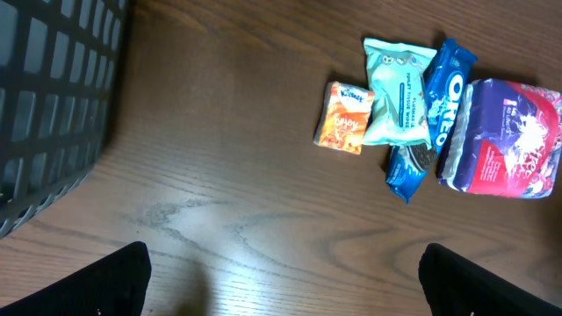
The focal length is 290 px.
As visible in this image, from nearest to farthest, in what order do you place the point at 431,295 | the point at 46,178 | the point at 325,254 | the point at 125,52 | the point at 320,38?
the point at 431,295 → the point at 46,178 → the point at 125,52 → the point at 320,38 → the point at 325,254

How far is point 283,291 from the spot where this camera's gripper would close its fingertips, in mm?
299

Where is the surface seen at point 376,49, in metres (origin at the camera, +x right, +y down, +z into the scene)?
(0.105, -0.123, 0.321)

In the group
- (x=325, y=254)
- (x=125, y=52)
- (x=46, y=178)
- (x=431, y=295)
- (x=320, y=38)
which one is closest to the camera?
(x=431, y=295)

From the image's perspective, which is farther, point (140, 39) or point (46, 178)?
point (140, 39)

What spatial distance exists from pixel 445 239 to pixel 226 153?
0.318 metres

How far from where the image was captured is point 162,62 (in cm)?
30.3

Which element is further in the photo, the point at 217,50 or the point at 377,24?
the point at 377,24

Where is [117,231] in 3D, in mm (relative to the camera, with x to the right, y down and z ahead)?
(-187, 82, 318)

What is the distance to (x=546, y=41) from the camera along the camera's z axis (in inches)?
14.78

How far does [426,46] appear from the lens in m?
0.349

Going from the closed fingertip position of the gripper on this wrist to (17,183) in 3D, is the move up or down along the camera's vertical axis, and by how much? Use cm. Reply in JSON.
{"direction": "up", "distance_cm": 2.0}

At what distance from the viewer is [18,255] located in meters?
0.305

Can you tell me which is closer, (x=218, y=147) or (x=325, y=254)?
(x=218, y=147)

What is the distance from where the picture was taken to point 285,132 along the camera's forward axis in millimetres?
335

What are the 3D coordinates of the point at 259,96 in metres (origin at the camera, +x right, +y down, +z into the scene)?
(-0.027, -0.071, 0.325)

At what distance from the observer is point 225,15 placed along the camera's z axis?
307 mm

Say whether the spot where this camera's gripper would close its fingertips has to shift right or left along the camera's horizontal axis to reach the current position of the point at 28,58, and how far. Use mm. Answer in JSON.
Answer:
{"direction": "left", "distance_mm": 121}

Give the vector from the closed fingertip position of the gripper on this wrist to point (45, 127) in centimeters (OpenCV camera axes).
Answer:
(-13.8, -5.2, 6.9)

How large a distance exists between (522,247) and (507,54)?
0.910 ft

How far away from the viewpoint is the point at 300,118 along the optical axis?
33.6 cm

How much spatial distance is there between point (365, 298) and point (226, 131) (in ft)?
0.940

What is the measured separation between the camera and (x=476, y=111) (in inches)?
12.66

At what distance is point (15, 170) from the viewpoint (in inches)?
5.69

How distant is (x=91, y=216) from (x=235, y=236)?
0.525 feet

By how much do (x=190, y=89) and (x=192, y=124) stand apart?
1.51 inches

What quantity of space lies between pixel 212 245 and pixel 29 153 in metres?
0.220
